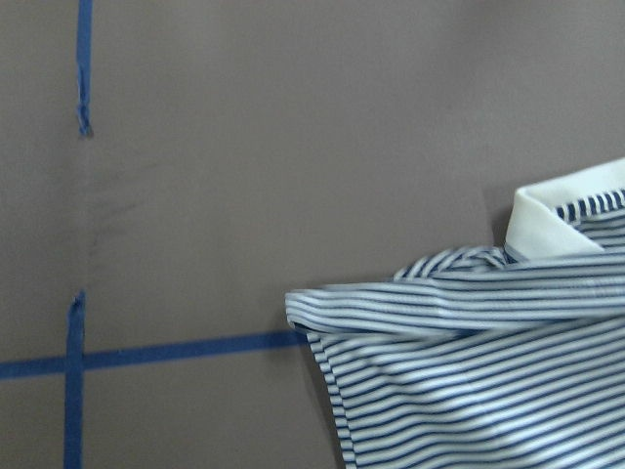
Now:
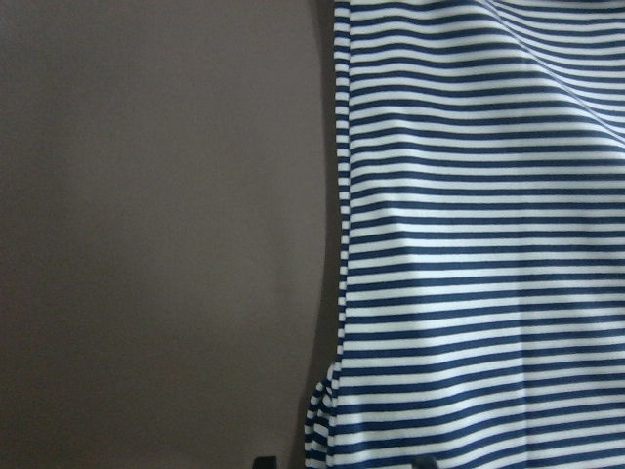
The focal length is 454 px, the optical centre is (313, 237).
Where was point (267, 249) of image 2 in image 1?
out of view
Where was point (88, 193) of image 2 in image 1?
out of view
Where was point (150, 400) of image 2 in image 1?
out of view
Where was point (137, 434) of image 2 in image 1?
out of view
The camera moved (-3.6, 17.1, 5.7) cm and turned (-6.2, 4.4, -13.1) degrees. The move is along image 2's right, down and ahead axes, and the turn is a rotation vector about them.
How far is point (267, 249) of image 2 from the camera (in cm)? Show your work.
Match in image 1: out of view, so can't triangulate
Depth ≈ 18.3 cm
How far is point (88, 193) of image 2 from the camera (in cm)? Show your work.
Match in image 1: out of view, so can't triangulate
Depth ≈ 17.7 cm
